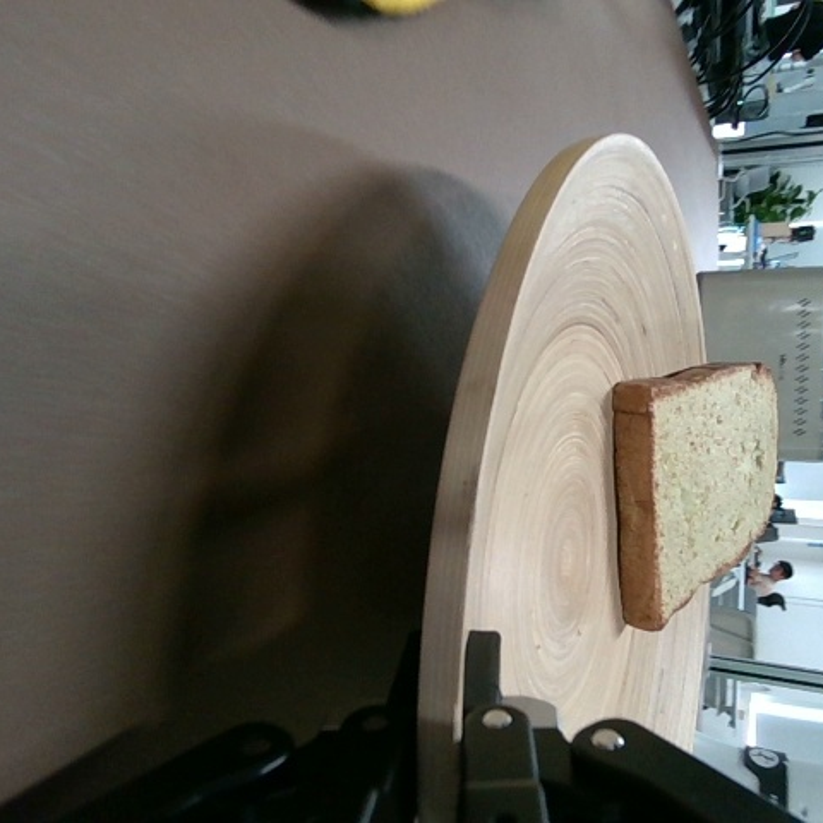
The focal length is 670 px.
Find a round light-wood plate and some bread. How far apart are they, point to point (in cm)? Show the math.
Round light-wood plate: pixel (590, 304), depth ≈ 24.1 cm
Bread: pixel (693, 429), depth ≈ 31.0 cm
Offset in the image plane ≈ 7.4 cm
Depth offset = 31.0 - 24.1 = 6.9 cm
Straight-line distance = √(offset in the image plane² + depth offset²) = √(7.4² + 6.9²) = 10.1 cm
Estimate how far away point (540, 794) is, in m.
0.092
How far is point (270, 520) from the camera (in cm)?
14.7
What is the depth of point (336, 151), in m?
0.166
